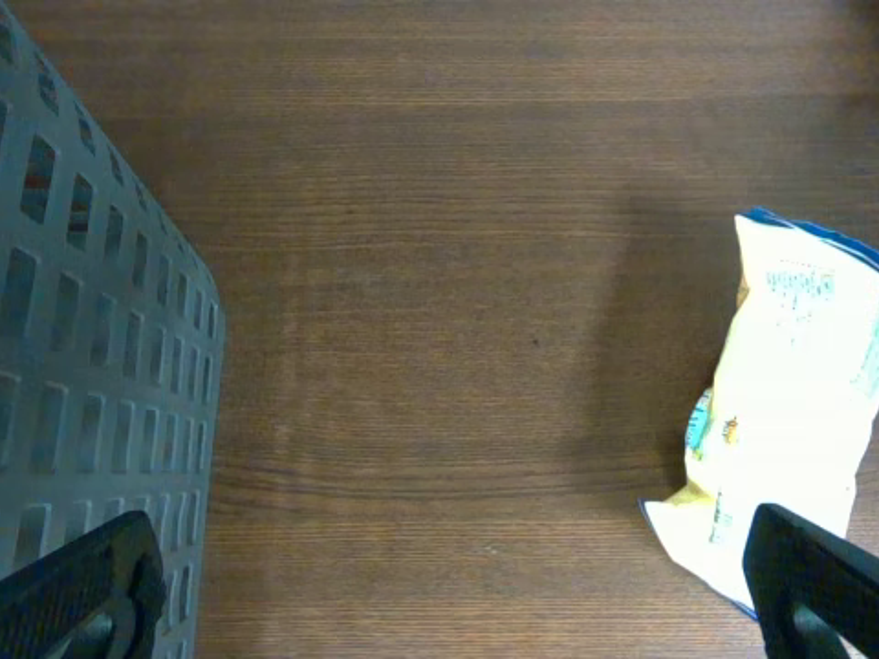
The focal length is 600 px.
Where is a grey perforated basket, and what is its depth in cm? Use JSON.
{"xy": [48, 323], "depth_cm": 18.4}
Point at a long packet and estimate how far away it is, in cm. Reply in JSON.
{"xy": [781, 420], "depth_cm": 31.1}
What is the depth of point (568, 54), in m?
0.43
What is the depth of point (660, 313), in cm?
38.4
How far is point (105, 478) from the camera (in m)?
0.23
